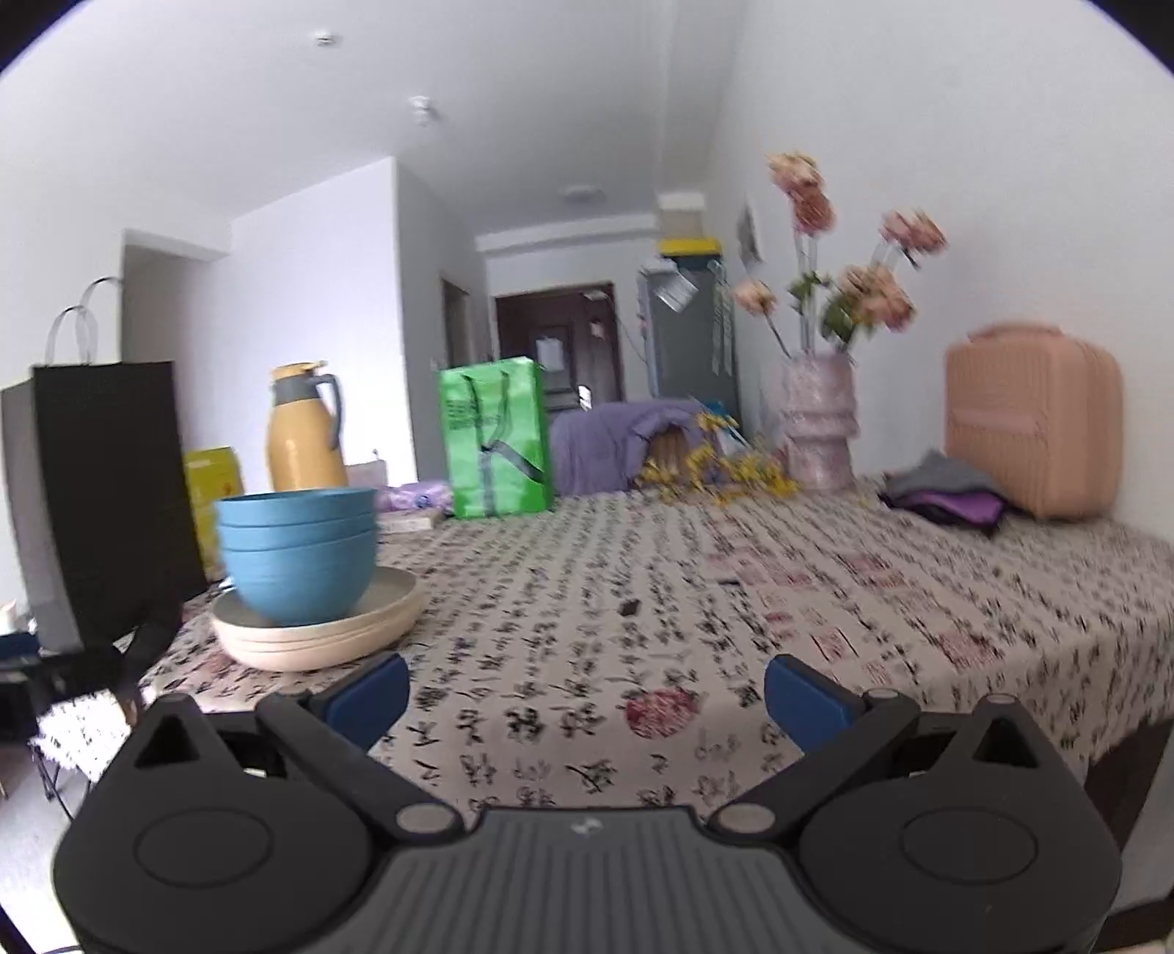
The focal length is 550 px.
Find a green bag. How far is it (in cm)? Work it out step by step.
Location: (497, 437)
Endpoints: (443, 443), (547, 433)
Size in the image = sqrt((547 - 443)^2 + (443 - 433)^2) = 104 px
Actual size ≈ 19.6 cm
Depth = focal length * actual size / size in the image = 550 * 19.6 / 104 = 103.7 cm
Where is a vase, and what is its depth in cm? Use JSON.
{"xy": [819, 423], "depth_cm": 87.3}
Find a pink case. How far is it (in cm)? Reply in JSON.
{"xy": [1032, 423], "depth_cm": 52.8}
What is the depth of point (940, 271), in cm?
89.1
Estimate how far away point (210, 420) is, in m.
3.249
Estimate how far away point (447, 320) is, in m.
4.166
